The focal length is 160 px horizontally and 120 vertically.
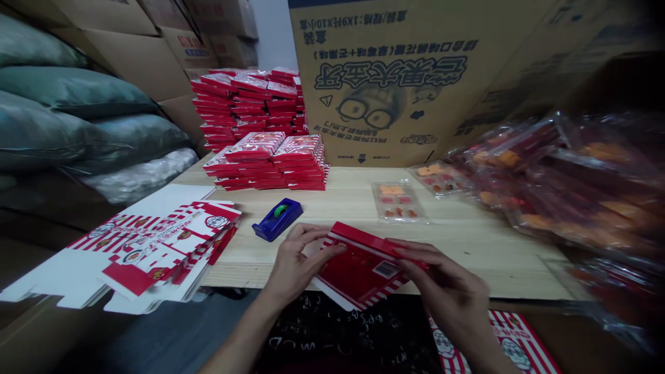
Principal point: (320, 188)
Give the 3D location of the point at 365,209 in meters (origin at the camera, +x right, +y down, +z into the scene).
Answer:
(0.143, 0.091, 0.525)

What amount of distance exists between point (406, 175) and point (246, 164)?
601mm

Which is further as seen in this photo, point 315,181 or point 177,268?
point 315,181

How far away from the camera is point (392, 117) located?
0.525 metres

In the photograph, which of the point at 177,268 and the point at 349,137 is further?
the point at 349,137

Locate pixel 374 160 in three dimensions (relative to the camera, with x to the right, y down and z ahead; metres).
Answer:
(0.228, -0.158, 0.699)

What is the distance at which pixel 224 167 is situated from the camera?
0.558 metres

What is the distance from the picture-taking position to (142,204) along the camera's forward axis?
592mm

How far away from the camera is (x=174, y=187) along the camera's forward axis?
0.696 meters

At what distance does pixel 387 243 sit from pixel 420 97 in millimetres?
531

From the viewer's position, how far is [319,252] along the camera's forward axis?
24.1 centimetres

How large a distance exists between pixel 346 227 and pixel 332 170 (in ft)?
1.746

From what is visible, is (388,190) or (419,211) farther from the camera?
(388,190)

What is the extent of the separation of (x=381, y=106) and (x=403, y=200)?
392 mm

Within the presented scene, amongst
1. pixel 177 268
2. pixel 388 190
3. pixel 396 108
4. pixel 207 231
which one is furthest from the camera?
pixel 388 190

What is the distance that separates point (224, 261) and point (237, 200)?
10.85 inches

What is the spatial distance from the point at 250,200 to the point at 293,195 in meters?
0.160

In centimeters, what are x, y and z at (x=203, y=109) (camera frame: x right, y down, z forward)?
(-50.2, -44.4, 70.1)

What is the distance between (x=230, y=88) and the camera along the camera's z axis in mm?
648

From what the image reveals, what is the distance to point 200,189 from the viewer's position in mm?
675

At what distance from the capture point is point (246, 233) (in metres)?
0.481

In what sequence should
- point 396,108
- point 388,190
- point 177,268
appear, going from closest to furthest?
point 177,268, point 396,108, point 388,190

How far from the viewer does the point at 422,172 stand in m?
0.648
